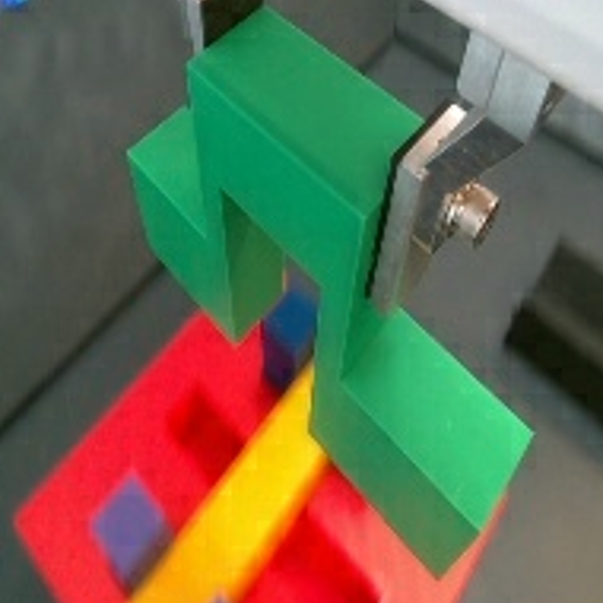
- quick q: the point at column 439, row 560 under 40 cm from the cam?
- Yep
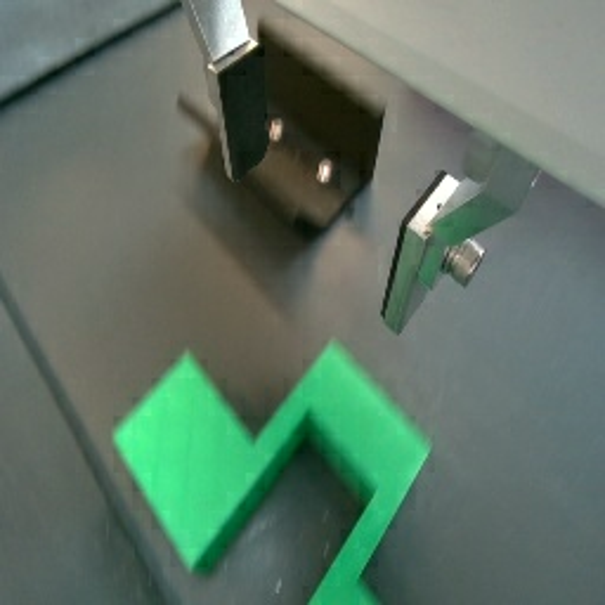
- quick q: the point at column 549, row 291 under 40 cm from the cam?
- Yep
